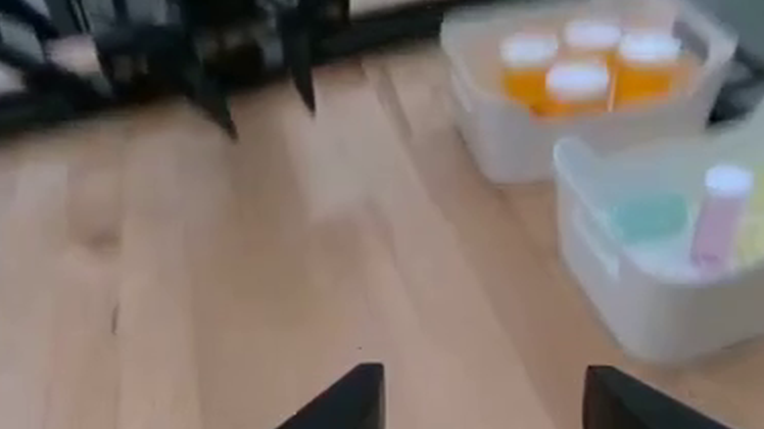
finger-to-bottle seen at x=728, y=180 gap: 33.6 cm.
